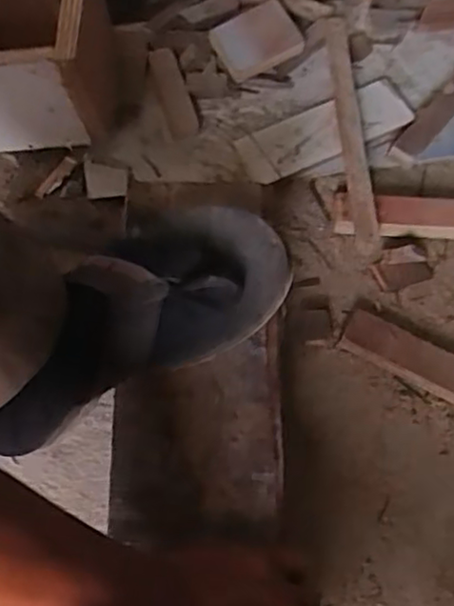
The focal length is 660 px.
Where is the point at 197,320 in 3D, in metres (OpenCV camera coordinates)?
(-0.018, 0.011, 0.401)

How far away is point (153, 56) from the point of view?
677mm

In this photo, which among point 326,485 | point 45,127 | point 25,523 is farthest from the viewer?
point 45,127

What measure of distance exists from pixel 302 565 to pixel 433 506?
16.6 cm

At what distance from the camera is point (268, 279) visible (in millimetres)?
412

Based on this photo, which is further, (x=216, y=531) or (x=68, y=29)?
(x=68, y=29)

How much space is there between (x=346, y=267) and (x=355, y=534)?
0.786ft

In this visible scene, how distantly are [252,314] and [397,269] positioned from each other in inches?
9.73

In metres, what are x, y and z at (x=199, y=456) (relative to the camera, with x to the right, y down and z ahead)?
(-0.019, 0.105, 0.439)

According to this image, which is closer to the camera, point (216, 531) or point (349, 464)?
point (216, 531)

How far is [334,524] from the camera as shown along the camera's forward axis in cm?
51.1

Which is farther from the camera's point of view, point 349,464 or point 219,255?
point 349,464

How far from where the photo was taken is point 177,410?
0.453 meters

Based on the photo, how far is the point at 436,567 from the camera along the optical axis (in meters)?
0.501

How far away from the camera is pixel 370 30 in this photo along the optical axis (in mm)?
719

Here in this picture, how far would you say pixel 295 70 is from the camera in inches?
27.73

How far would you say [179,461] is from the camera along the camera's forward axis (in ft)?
1.437

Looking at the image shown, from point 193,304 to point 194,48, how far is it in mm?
378

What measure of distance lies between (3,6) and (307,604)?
0.555 meters

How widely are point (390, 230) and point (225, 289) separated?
26.9 centimetres

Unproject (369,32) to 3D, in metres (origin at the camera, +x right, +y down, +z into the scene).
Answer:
(0.149, -0.281, 0.720)

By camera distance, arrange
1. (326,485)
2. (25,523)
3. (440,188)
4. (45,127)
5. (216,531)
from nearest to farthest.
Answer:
(25,523), (216,531), (326,485), (45,127), (440,188)

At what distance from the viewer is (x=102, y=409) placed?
0.543m
